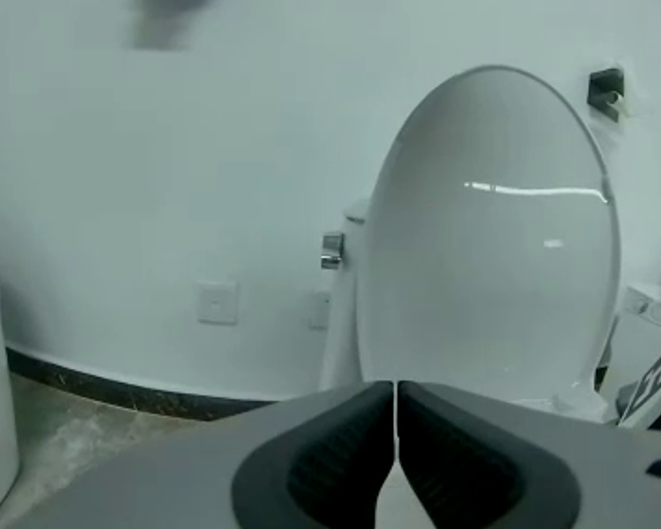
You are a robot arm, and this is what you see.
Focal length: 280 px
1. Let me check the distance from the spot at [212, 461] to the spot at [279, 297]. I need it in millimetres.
594
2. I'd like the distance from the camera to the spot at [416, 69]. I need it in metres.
0.520
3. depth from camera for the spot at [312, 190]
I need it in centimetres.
58.8
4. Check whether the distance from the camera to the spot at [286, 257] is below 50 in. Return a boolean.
true
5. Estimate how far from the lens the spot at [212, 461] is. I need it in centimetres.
6.2
